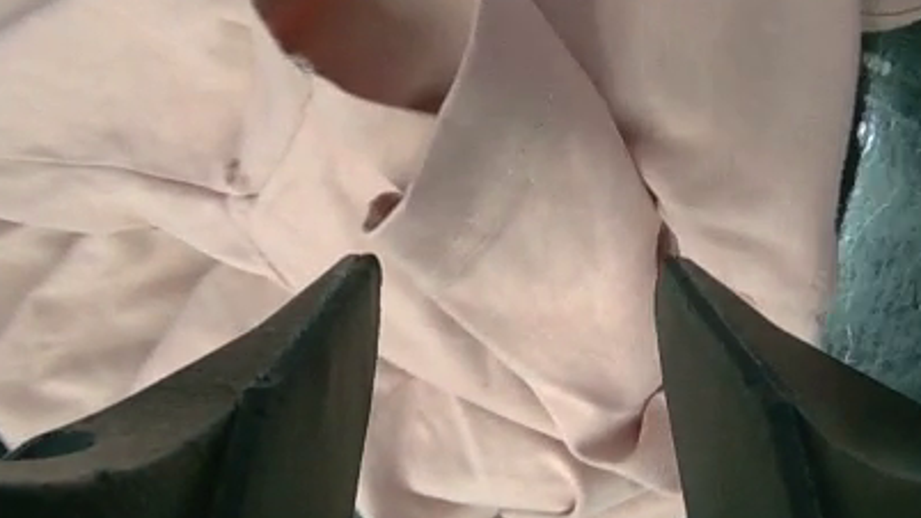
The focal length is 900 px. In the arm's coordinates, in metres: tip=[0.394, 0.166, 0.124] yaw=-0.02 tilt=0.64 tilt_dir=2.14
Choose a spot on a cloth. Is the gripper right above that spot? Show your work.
Cloth: pixel (482, 51)
Going straight down, the gripper lands at: (590, 193)
Error right in the image ≈ -0.016 m
Error up in the image ≈ 0.032 m
Image right, in the arm's axes = (cos(yaw), sin(yaw)) = (cos(-0.02), sin(-0.02)) = (1.000, -0.020)
Image up, in the arm's axes = (-sin(yaw), cos(yaw)) = (0.020, 1.000)
Move = error right × image right + error up × image up = -0.016 × (1.000, -0.020) + 0.032 × (0.020, 1.000) = (-0.015, 0.032) m
Target = tip + move = (0.394, 0.166) + (-0.015, 0.032) = (0.379, 0.198) m
Length of the move = √((-0.015)² + 0.032²) = 0.035 m
Lined up (within 0.02 m)? 0.035 ≥ 0.02, so no
